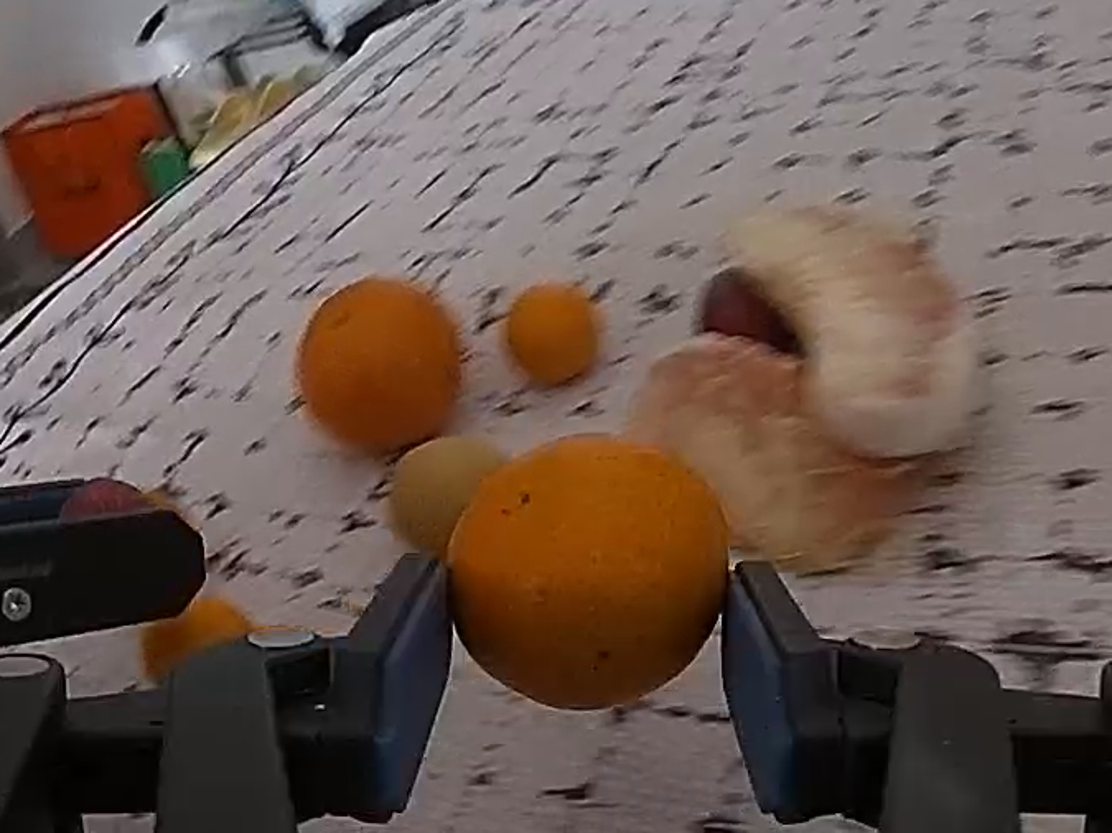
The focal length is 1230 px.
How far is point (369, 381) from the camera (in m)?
0.279
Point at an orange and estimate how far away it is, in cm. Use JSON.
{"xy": [580, 552], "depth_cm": 13.5}
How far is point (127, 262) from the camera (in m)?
0.453
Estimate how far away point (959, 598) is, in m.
0.202
